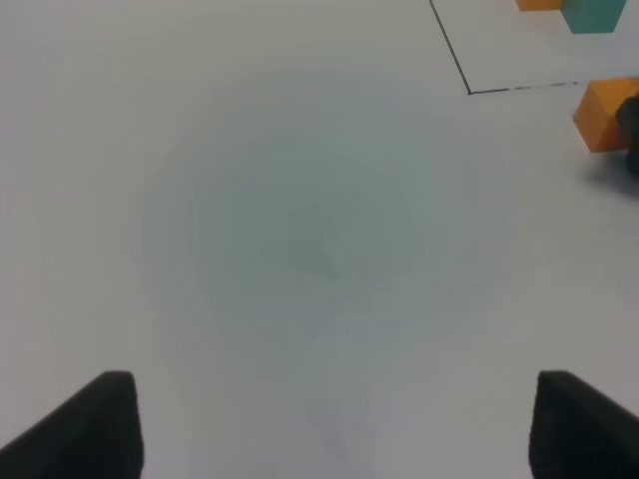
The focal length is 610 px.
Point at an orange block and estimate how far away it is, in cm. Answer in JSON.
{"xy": [595, 120], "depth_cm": 47.9}
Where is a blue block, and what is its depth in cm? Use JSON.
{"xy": [604, 19], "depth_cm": 57.0}
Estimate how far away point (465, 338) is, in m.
0.389
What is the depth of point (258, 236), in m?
0.436
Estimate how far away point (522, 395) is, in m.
0.367
